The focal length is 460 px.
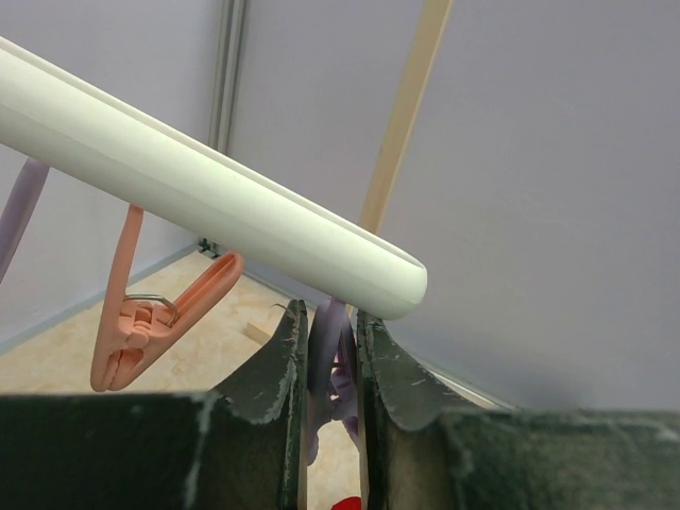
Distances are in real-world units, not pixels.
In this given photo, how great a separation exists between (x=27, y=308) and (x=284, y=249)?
651 mm

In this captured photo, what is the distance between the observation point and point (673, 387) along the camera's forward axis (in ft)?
2.129

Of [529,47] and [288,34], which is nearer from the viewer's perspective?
[529,47]

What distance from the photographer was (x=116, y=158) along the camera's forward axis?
91 mm

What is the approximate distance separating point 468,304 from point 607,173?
0.274 m

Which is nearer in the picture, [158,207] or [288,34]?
[158,207]

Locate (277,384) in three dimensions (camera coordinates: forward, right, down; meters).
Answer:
(0.083, -0.011, 0.023)

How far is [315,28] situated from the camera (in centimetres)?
66.8

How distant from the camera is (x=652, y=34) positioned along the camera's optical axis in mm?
507

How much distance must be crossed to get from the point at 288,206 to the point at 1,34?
0.520 metres

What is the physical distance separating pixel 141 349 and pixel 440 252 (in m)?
0.633

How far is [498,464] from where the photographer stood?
0.104 feet

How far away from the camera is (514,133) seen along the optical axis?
0.610 meters

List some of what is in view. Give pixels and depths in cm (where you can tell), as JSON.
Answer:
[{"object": "salmon-orange peg", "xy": [154, 307], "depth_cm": 12.5}, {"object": "lilac peg", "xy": [328, 351], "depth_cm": 12.3}, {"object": "hanger", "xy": [143, 170]}]

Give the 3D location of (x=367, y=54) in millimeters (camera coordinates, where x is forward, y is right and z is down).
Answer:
(652, 39, -285)

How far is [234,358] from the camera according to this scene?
65.1cm

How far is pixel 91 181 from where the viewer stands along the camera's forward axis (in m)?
0.093
